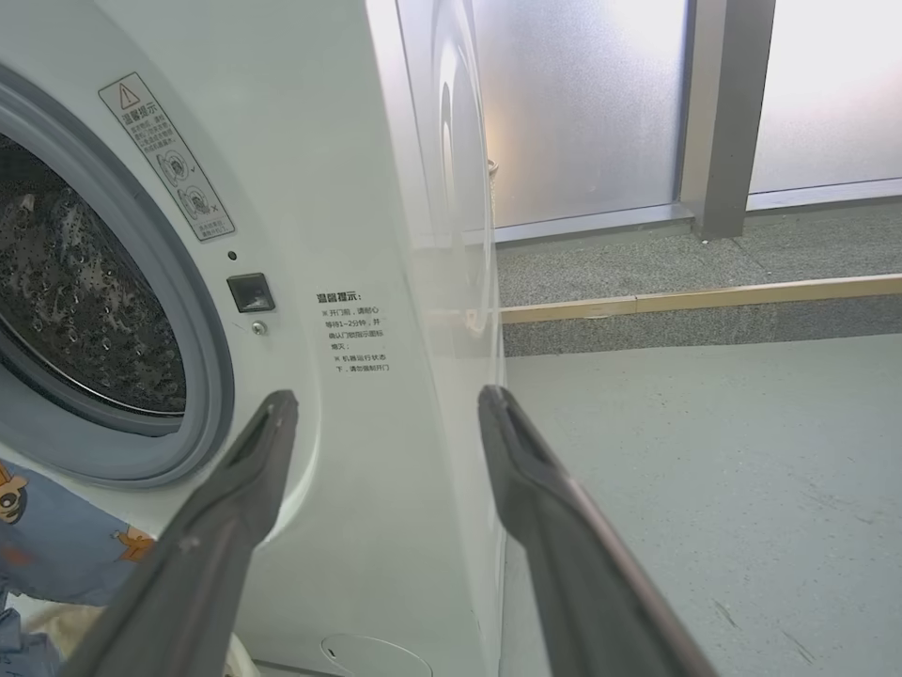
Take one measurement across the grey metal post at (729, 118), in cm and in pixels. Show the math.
True span ≈ 13.3 cm
Edges: (687, 116), (758, 120)
Apparent span = √((758 - 687)² + (120 - 116)²) = 71 px
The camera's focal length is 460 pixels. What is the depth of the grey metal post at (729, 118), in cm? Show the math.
Depth = focal length · true span / apparent span = 460 · 13.3 / 71 = 86.2 cm
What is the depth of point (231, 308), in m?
0.272
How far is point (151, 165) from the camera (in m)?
0.234
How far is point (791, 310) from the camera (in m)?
0.812
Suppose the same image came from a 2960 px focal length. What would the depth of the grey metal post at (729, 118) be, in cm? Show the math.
Depth = focal length · true span / apparent span = 2960 · 13.3 / 71 = 554.5 cm
